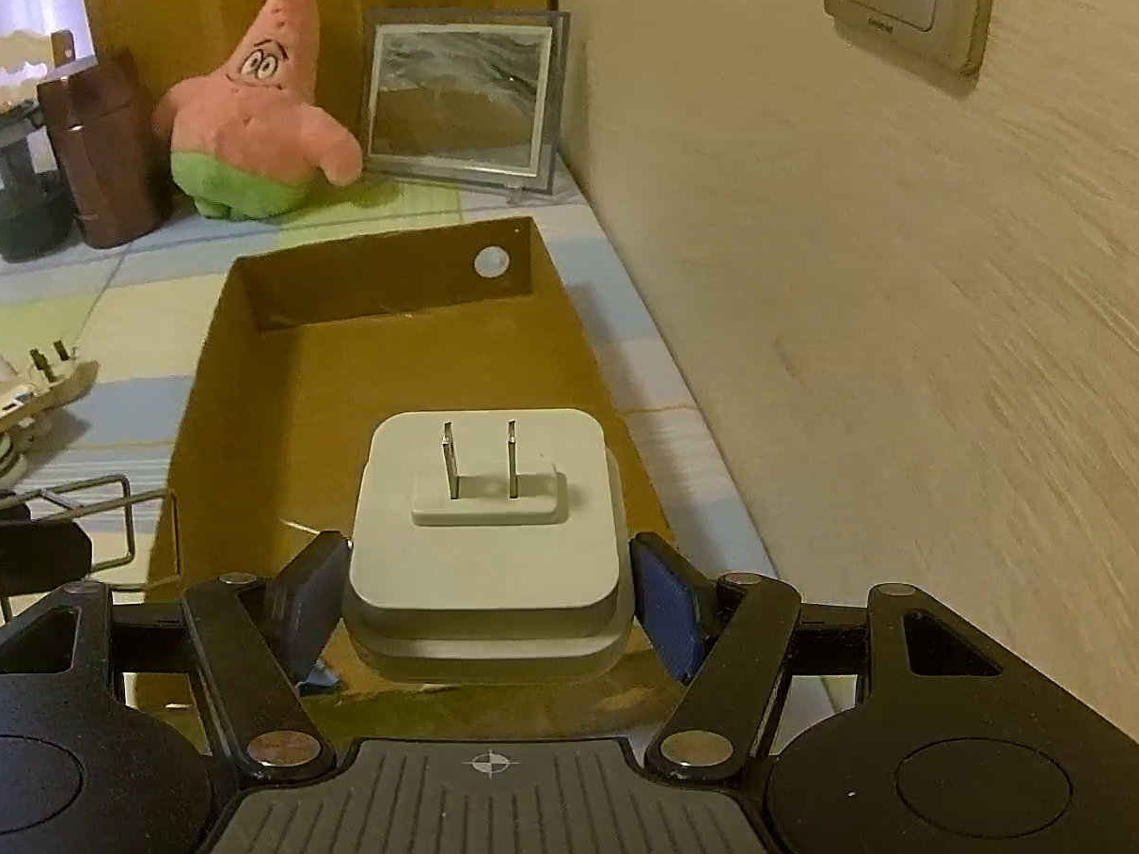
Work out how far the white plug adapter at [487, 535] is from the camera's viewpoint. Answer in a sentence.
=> The estimated depth of the white plug adapter at [487, 535] from the camera is 128 mm.
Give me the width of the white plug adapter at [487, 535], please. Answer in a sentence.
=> The white plug adapter at [487, 535] is roughly 51 mm across.
